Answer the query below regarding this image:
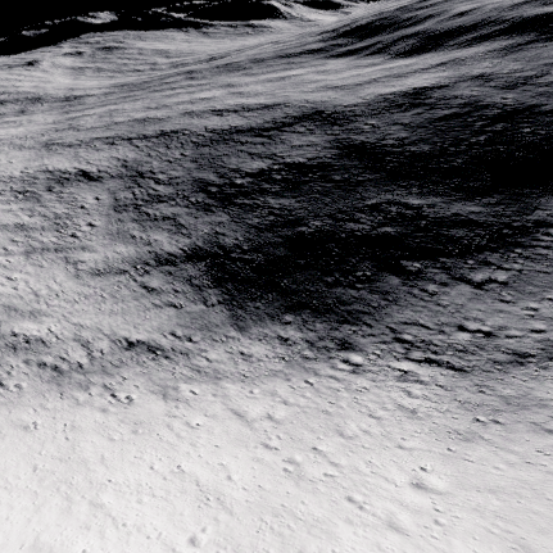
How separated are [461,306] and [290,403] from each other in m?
16.5

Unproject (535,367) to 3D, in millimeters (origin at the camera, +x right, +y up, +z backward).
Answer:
(16424, -5880, -26872)

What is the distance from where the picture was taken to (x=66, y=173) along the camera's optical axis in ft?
210

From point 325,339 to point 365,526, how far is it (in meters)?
17.7

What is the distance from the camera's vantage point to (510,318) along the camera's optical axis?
31.4 metres

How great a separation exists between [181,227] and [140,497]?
34939 mm

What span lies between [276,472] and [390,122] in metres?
60.4

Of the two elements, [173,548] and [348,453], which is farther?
[348,453]

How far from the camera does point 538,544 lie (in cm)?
1618

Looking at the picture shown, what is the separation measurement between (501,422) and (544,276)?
53.1 ft

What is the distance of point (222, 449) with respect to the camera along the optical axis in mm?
23074

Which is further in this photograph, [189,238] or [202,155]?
[202,155]

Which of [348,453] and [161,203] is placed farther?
[161,203]

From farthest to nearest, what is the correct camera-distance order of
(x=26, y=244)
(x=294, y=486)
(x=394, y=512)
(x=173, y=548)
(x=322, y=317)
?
(x=26, y=244) → (x=322, y=317) → (x=294, y=486) → (x=394, y=512) → (x=173, y=548)

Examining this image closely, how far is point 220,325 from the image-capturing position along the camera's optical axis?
3678cm

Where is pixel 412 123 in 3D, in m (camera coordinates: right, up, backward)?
(20.39, 22.98, -65.03)

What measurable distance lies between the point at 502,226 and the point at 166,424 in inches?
1422

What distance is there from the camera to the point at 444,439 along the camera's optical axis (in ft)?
75.4

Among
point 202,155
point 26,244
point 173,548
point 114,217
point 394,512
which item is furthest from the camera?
point 202,155

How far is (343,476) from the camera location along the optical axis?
20602mm

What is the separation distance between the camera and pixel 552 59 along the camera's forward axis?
7514cm

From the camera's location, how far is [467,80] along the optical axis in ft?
252

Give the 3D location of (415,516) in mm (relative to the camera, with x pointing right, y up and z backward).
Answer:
(6059, -10605, -17900)
